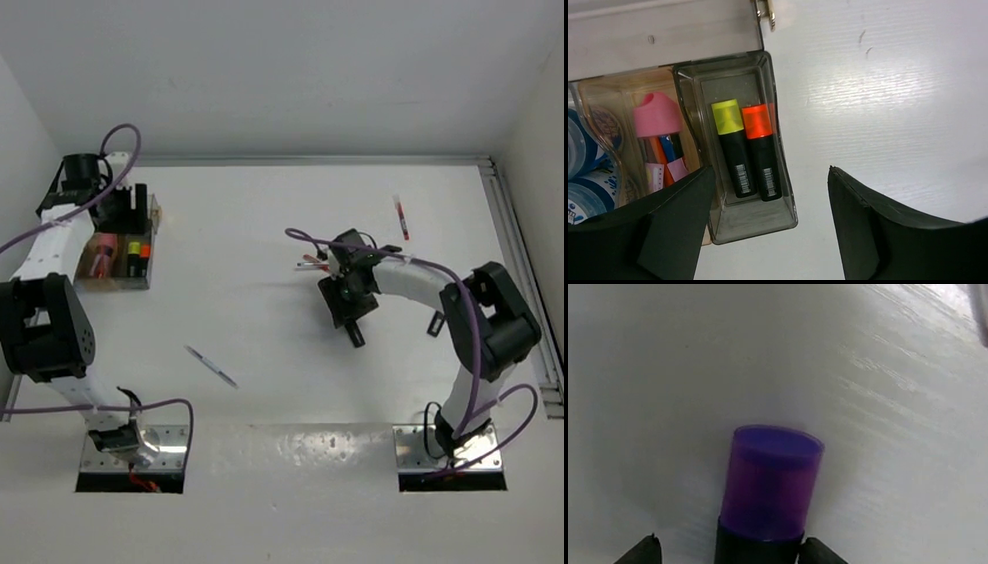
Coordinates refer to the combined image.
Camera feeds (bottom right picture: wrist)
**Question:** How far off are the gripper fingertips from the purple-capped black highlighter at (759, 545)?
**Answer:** about 0.6 in

